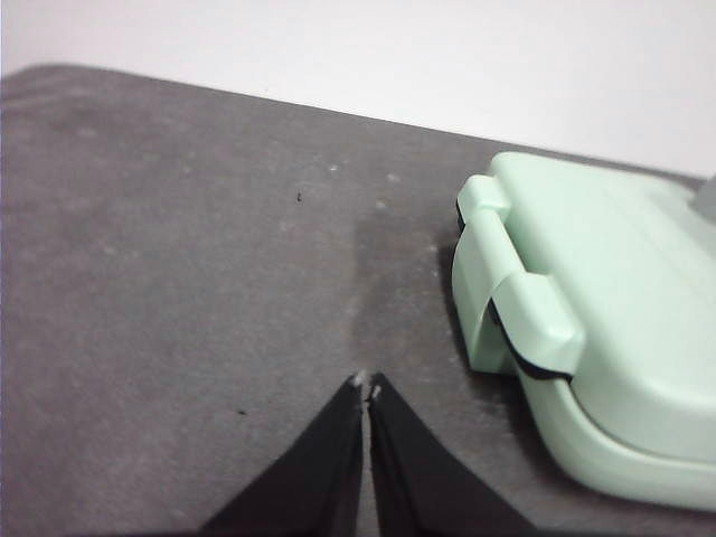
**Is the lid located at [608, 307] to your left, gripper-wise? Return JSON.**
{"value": false}

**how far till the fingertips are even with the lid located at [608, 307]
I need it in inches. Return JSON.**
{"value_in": 4.0}

